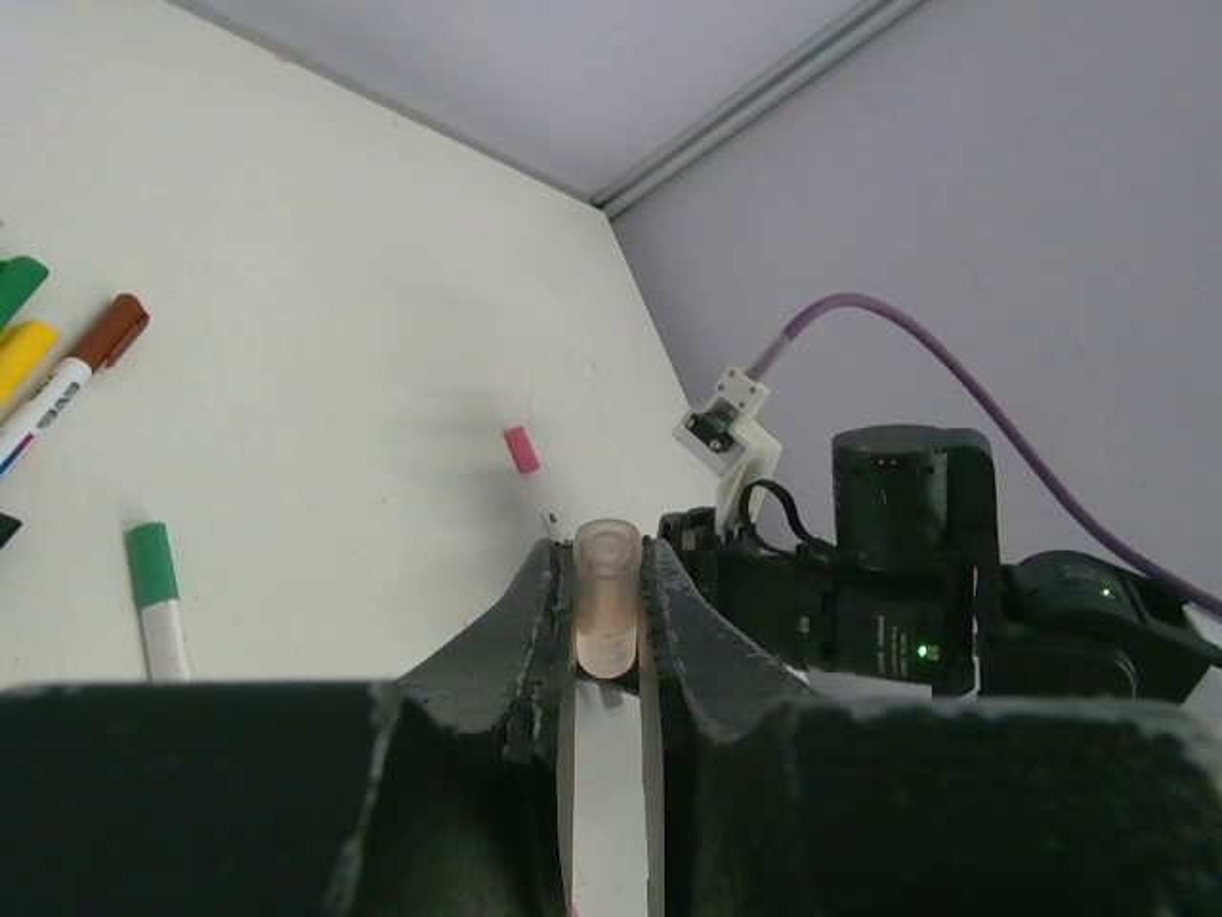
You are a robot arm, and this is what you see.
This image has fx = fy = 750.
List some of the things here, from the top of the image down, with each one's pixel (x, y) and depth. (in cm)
green marker: [21, 277]; 27.0 cm
white marker with brown cap: [125, 319]; 29.5 cm
yellow marker: [25, 344]; 26.1 cm
pink marker cap: [522, 449]; 48.9 cm
white marker with green cap: [149, 553]; 26.9 cm

